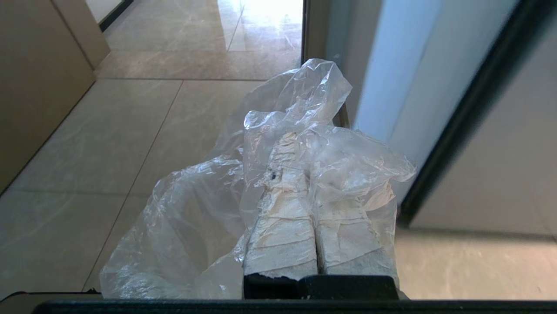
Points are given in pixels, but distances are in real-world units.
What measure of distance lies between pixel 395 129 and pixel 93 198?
0.88 metres

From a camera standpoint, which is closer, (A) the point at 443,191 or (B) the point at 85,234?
(A) the point at 443,191

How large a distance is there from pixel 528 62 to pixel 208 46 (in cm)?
135.7

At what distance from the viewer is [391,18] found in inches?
21.98

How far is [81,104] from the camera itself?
116.8 cm

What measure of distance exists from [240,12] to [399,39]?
4.737 feet

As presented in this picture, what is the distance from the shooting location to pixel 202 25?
161.0 centimetres

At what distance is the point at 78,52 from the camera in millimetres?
1171

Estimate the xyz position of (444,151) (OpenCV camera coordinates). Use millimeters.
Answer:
(327, -13, 551)

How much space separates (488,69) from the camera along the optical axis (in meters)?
0.42

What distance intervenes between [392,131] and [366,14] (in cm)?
38.2

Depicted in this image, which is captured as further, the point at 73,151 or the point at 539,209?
the point at 73,151

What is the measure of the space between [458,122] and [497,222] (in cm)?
38.6

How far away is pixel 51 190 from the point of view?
2.905ft

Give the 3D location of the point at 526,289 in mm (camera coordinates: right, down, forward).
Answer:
(596, 315, 666)

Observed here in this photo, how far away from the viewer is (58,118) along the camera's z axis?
1.07 meters

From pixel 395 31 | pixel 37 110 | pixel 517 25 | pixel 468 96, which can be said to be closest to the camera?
pixel 517 25

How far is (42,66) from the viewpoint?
100.7 centimetres

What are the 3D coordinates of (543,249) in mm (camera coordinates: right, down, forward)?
(694, 240, 727)

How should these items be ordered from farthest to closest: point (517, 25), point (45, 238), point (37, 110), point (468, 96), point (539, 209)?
point (37, 110), point (45, 238), point (539, 209), point (468, 96), point (517, 25)

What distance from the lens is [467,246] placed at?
737mm

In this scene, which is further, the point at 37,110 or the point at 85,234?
the point at 37,110

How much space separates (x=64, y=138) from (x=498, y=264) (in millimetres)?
1441
